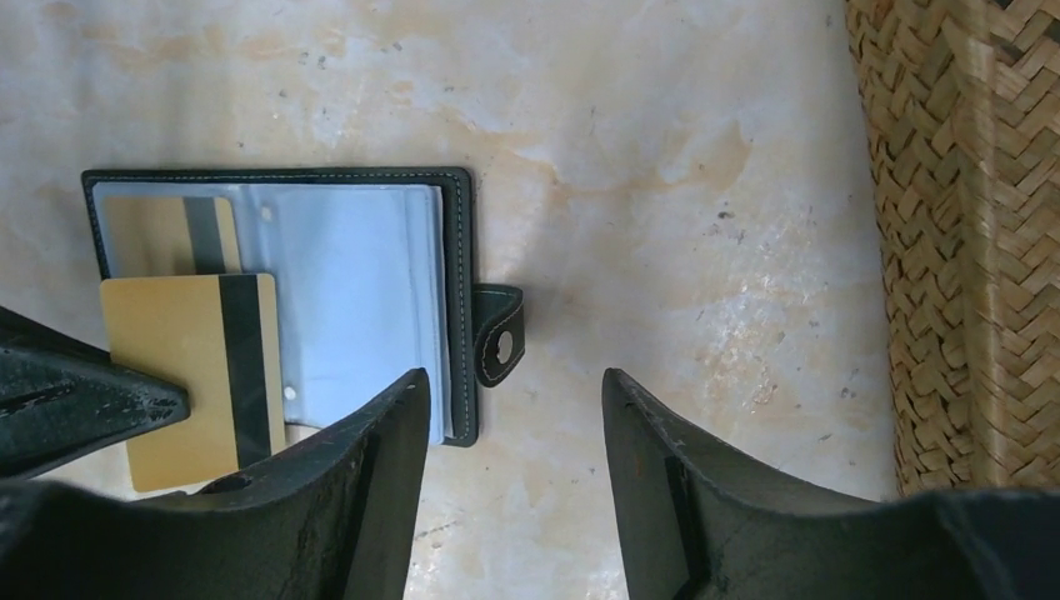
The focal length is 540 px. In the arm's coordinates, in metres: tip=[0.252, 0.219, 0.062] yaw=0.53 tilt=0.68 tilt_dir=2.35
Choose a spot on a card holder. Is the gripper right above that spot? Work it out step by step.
Card holder: at (484, 305)
Spot straight below the gripper: (544, 333)
Gap right in the picture ≈ -0.021 m
Gap up in the picture ≈ 0.010 m
Picture right, in the arm's axes = (cos(yaw), sin(yaw)) = (cos(0.53), sin(0.53)) = (0.863, 0.506)
Picture up, in the arm's axes = (-sin(yaw), cos(yaw)) = (-0.506, 0.863)
Move = gap right * picture right + gap up * picture up = -0.021 * (0.863, 0.506) + 0.010 * (-0.506, 0.863) = (-0.023, -0.002) m
Target = tip + move = (0.252, 0.219) + (-0.023, -0.002) = (0.229, 0.217) m
Distance to move = sqrt((-0.023)^2 + (-0.002)^2) = 0.023 m
Lined up (within 0.02 m)? 0.023 >= 0.02, so no
